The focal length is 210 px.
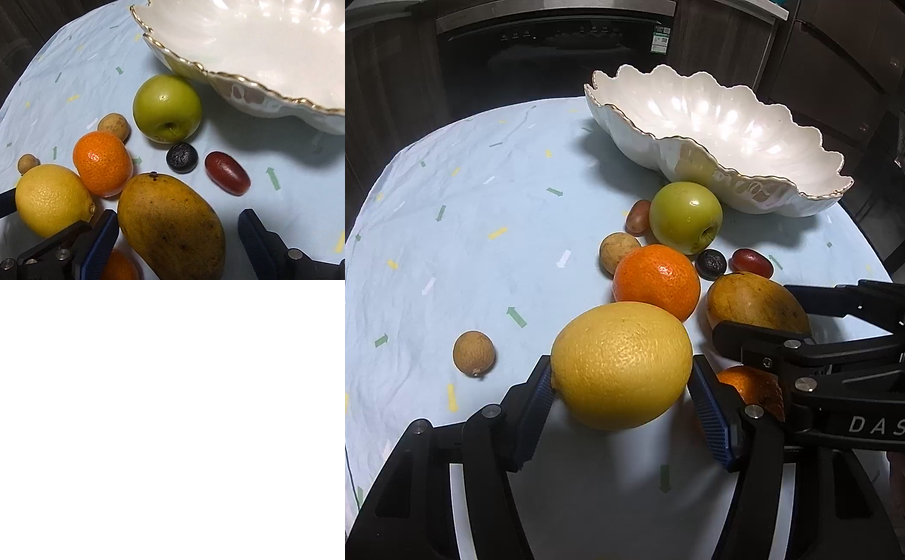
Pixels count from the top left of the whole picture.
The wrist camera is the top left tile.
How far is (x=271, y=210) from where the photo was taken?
115 millimetres

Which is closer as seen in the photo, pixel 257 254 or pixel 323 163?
pixel 257 254

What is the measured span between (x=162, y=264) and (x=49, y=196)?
0.079m

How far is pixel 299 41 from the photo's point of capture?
17.3 centimetres

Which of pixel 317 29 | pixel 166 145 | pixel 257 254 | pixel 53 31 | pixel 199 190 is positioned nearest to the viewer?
pixel 257 254

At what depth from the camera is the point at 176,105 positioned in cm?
12.5

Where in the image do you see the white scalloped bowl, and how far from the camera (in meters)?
[277, 43], 0.178 meters

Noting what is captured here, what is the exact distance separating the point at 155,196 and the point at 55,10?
56.9 cm

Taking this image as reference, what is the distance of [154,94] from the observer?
5.03 inches

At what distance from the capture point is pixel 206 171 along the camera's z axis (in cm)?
14.0

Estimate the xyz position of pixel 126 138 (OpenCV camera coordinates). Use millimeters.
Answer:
(-38, -1, 169)

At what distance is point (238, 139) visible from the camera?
14.5 cm

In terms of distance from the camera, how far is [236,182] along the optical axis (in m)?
0.119

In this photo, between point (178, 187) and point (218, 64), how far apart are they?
0.119 metres

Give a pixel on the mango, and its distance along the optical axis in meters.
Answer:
(172, 235), 0.093 meters

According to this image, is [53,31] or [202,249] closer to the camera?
[202,249]

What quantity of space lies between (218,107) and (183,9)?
13.2 centimetres

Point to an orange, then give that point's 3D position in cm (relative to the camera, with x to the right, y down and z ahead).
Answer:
[103,162], at (-4.2, 1.3, 12.2)

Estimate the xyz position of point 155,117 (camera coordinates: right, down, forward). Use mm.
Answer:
(-10, -14, 129)

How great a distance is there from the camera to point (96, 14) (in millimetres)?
333

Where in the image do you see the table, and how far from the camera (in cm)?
(328,194), 10.7 cm
